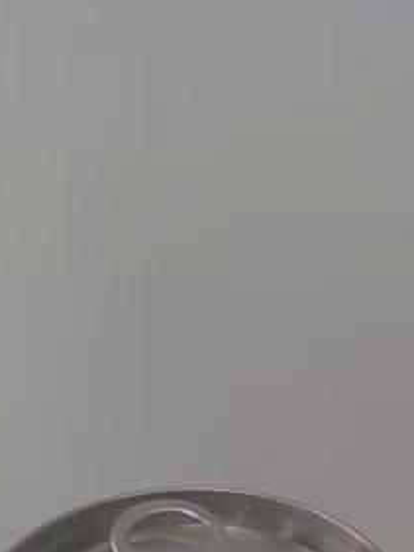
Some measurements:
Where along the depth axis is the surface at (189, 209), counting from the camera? Looks like 20.6 centimetres.
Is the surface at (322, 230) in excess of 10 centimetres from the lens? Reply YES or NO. YES
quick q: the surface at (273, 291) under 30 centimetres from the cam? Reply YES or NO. YES
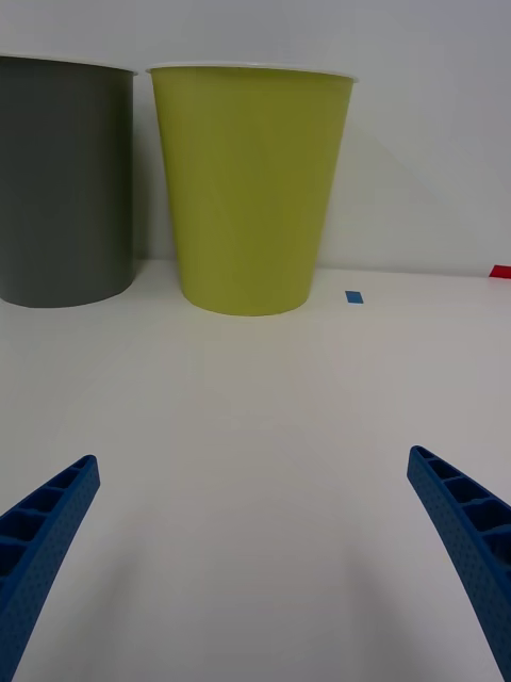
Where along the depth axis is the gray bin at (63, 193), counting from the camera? Looks like 39.6 centimetres.
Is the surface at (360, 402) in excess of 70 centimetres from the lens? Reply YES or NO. NO
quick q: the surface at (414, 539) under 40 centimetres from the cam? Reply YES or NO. YES
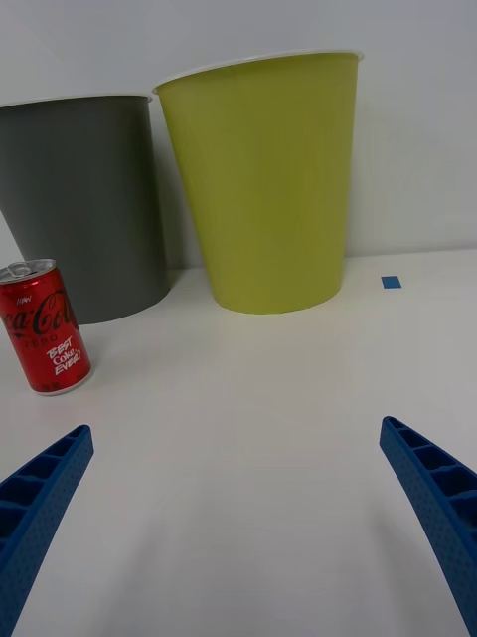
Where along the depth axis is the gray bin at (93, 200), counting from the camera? Looks like 39.4 centimetres.
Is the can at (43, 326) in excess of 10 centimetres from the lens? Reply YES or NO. YES
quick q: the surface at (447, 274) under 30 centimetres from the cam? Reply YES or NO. NO
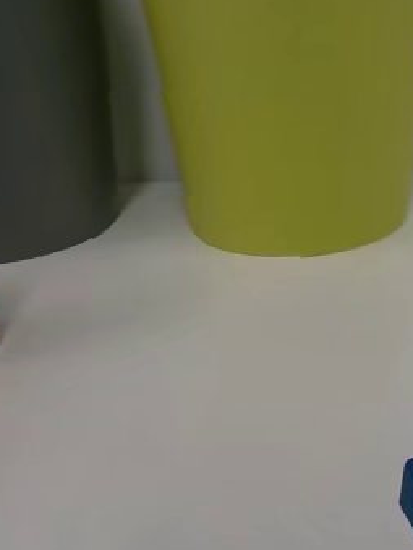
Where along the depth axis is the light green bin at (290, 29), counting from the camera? Looks like 34.8 centimetres.
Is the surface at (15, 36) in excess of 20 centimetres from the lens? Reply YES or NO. YES
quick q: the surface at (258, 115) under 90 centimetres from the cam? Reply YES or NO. YES
